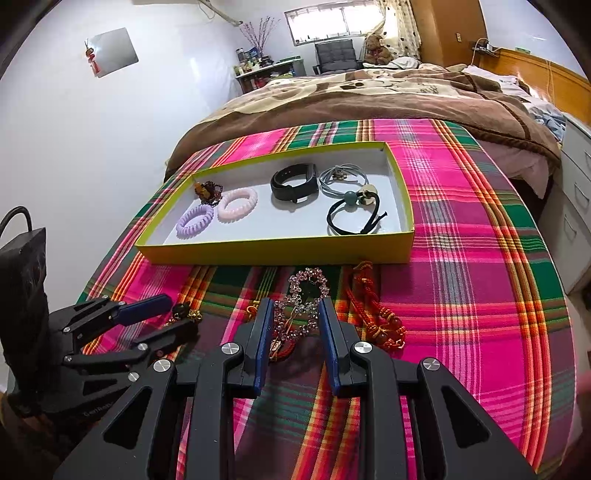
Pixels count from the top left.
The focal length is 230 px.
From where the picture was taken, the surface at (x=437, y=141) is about 27 centimeters away.
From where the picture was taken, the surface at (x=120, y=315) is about 14 centimeters away.
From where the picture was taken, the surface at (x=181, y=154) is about 82 centimeters away.
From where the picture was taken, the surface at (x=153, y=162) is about 137 centimeters away.
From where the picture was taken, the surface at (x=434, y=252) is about 16 centimeters away.
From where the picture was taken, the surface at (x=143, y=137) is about 124 centimeters away.
